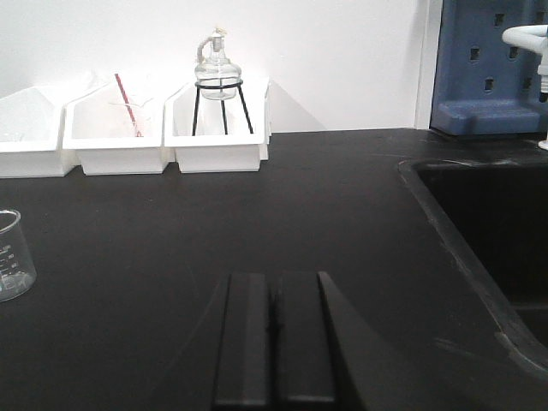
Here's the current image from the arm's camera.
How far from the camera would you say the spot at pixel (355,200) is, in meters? 0.57 m or so.
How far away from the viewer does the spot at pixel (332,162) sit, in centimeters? Around 70 cm.
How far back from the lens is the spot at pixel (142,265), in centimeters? Looks like 46 cm.
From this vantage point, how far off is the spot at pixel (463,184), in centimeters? 63 cm.
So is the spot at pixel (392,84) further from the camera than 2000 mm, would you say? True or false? false
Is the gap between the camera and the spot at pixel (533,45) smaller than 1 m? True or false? true
